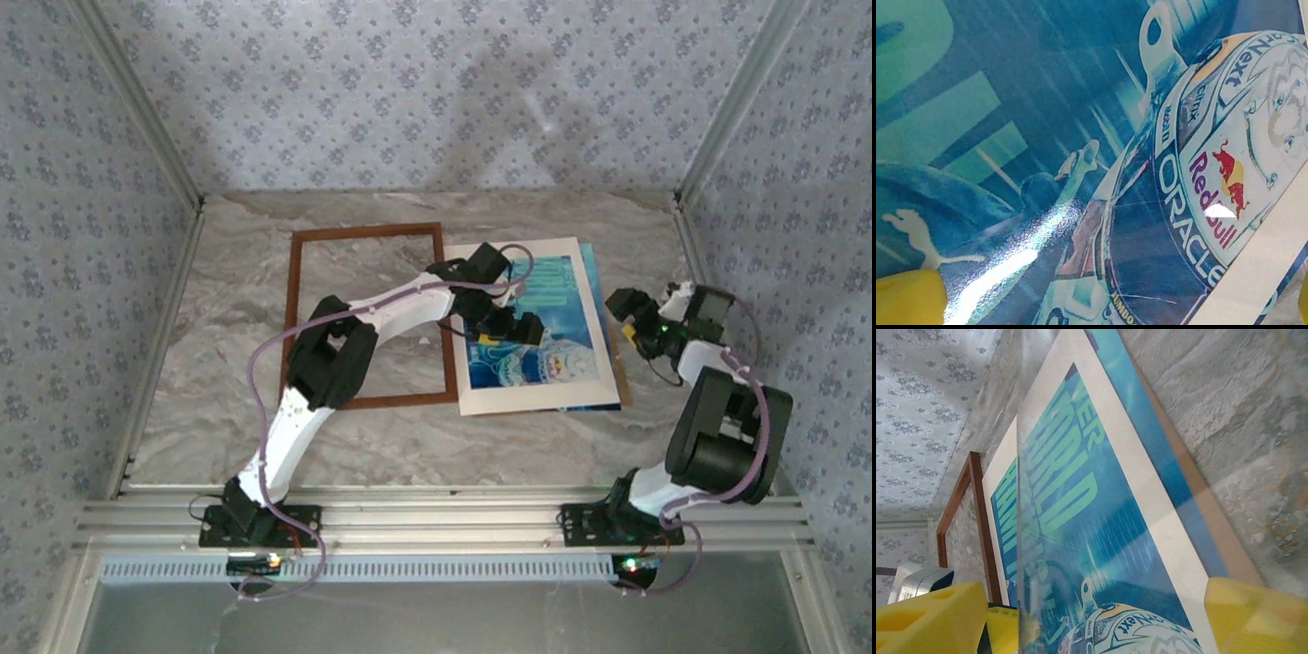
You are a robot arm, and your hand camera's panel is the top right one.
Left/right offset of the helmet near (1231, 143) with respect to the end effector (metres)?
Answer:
About 0.049m to the right.
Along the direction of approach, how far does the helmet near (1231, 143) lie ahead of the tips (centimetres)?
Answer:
7.8cm.
